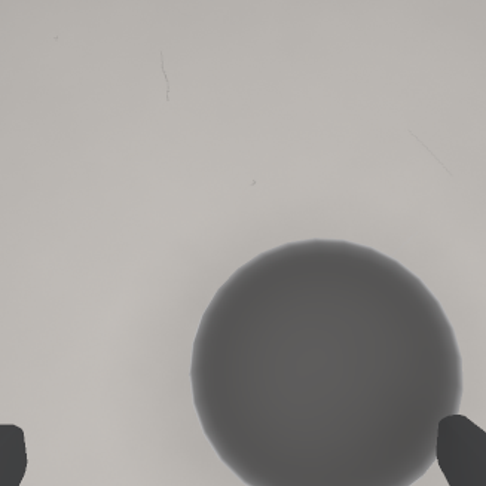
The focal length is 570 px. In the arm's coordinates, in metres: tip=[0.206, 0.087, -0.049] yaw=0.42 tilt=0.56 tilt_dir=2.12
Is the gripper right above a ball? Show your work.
Ball: pixel (324, 375)
Going straight down, the gripper lands at: (237, 441)
Error right in the picture ≈ 0.018 m
Error up in the picture ≈ 0.012 m
Picture right, in the arm's axes = (cos(yaw), sin(yaw)) = (cos(0.42), sin(0.42)) = (0.913, 0.408)
Picture up, in the arm's axes = (-sin(yaw), cos(yaw)) = (-0.408, 0.913)
Move = error right * picture right + error up * picture up = 0.018 * (0.913, 0.408) + 0.012 * (-0.408, 0.913) = (0.012, 0.018) m
Goal = tip + move = (0.206, 0.087) + (0.012, 0.018) = (0.218, 0.105) m
Length of the move = sqrt(0.012^2 + 0.018^2) = 0.022 m
Lined up (within 0.02 m)? 0.022 >= 0.02, so no
